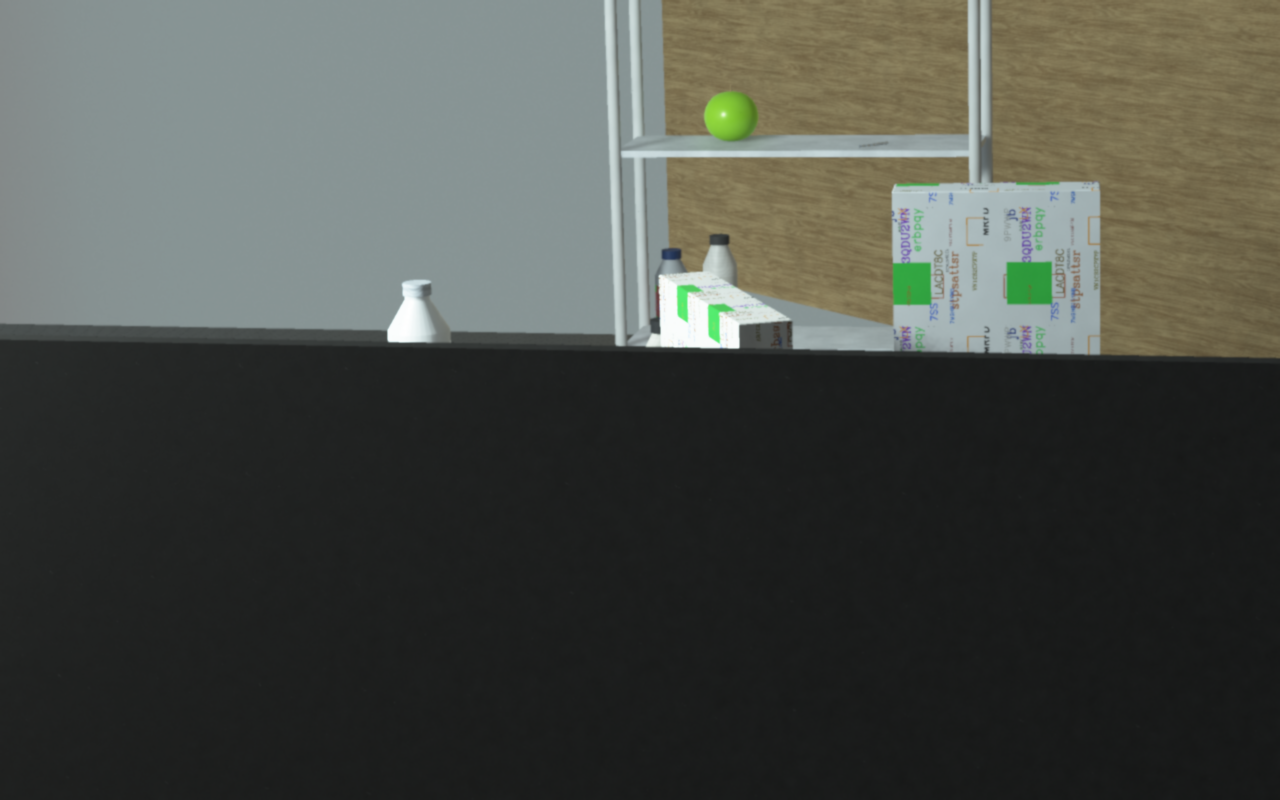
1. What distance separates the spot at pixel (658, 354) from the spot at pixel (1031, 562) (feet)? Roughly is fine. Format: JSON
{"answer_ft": 1}
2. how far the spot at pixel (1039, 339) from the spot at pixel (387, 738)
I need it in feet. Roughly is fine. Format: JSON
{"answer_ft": 3}
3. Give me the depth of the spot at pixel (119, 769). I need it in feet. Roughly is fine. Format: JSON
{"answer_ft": 8}
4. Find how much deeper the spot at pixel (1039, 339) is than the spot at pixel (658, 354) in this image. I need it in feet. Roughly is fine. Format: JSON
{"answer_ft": 2}
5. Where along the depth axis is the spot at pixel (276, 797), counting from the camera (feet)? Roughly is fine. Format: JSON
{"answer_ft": 8}
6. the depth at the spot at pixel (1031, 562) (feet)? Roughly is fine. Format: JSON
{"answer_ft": 8}
